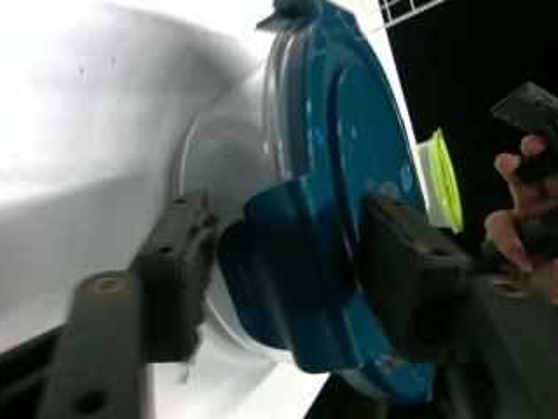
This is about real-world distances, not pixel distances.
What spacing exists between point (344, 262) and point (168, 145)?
0.282 feet

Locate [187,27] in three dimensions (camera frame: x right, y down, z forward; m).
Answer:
(-0.042, -0.084, 0.171)

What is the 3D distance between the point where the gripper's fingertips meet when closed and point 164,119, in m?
0.071

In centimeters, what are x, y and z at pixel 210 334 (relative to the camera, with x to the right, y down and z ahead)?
(-2.7, 4.9, 14.8)

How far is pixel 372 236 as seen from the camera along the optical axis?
0.297 feet

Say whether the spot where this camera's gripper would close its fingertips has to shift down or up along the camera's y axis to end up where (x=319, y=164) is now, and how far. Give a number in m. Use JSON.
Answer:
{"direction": "up", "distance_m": 0.018}

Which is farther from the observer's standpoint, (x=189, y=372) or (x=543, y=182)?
(x=543, y=182)

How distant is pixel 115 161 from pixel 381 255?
3.53 inches

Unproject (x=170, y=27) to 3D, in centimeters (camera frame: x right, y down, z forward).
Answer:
(-4.7, -7.9, 16.0)

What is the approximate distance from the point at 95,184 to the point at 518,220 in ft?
0.953

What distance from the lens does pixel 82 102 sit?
116 millimetres

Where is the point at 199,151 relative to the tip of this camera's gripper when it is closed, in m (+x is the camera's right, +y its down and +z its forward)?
(-0.032, -0.031, 0.035)

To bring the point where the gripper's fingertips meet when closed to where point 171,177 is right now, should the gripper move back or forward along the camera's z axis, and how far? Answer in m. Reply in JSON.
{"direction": "forward", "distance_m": 0.027}

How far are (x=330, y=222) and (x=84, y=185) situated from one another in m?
0.075

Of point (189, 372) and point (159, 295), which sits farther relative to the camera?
point (189, 372)

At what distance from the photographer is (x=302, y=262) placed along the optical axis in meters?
0.090

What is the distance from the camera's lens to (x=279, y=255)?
3.62 inches

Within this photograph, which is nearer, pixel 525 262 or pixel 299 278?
pixel 299 278

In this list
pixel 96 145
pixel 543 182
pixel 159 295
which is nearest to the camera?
pixel 159 295

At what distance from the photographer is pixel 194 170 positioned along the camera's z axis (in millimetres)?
147

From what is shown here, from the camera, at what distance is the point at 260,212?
0.091 meters

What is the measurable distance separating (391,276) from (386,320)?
0.40 inches

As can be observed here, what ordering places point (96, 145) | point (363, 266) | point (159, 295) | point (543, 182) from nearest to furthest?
point (159, 295)
point (363, 266)
point (96, 145)
point (543, 182)

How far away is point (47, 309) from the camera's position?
9.5 centimetres

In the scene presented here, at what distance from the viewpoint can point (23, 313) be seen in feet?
0.294

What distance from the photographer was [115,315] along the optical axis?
0.192 ft
